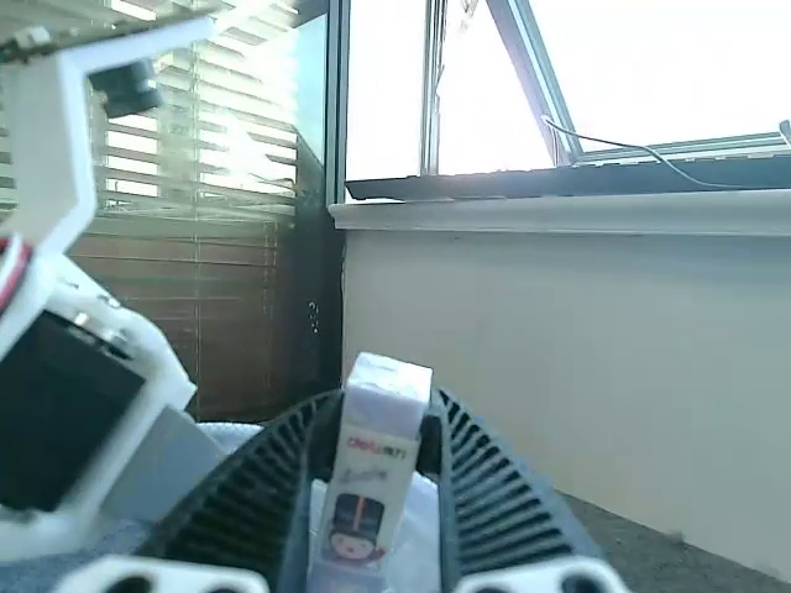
(1) teleop here, will the eraser at pixel (x=372, y=470) fit between the pads at 4 centimetres open?
Solution: yes
(2) distance from camera to the eraser at pixel (x=372, y=470)? Measure in cm.
Solution: 12.2 centimetres from the camera.
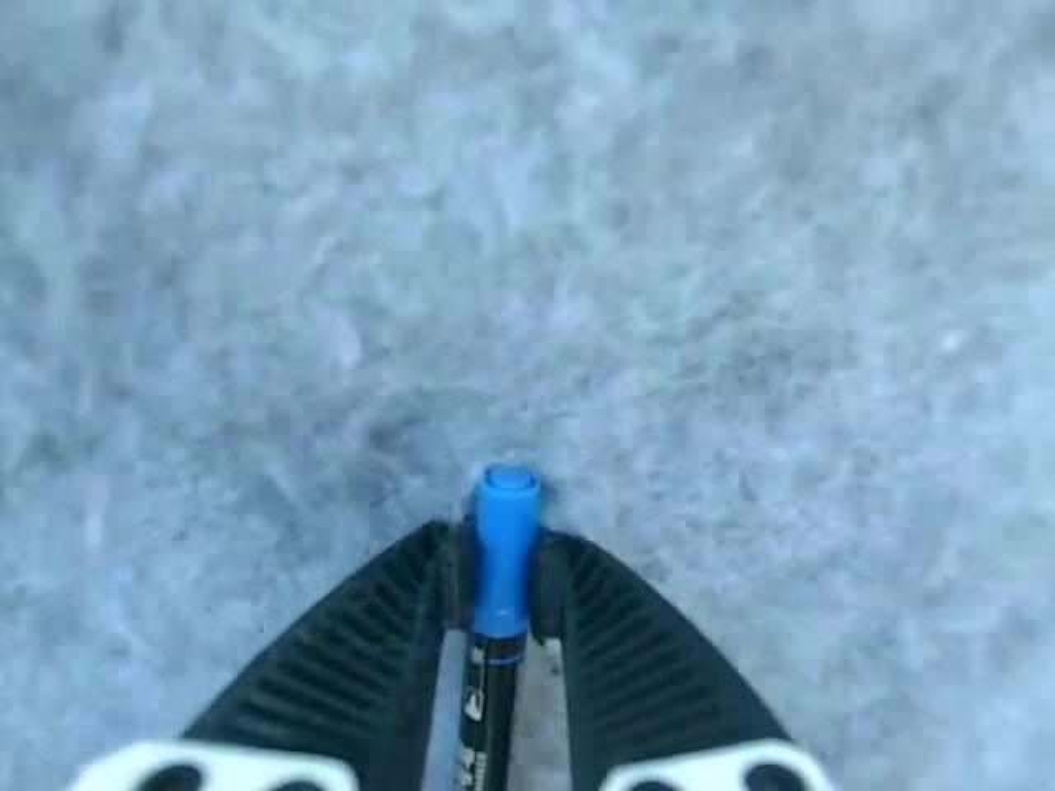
(3) distance from camera to the blue cap at pixel (x=506, y=510)? Measure in cm.
Solution: 11.4 centimetres from the camera.
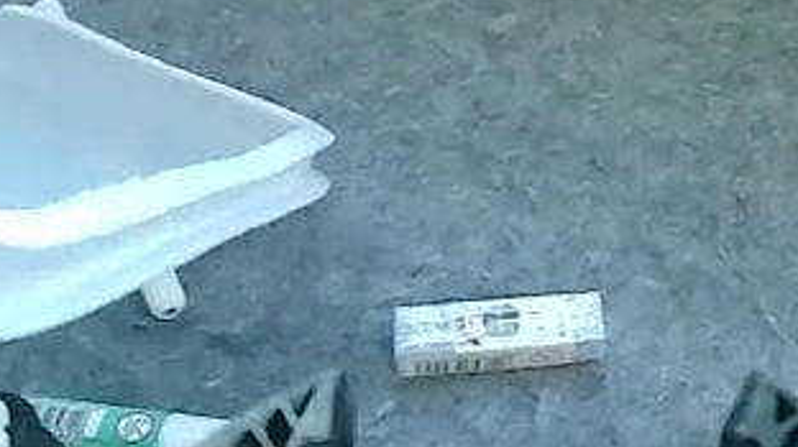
(4) distance from camera to the eraser at pixel (x=502, y=335)? Measure in cm.
Solution: 32.6 centimetres from the camera.
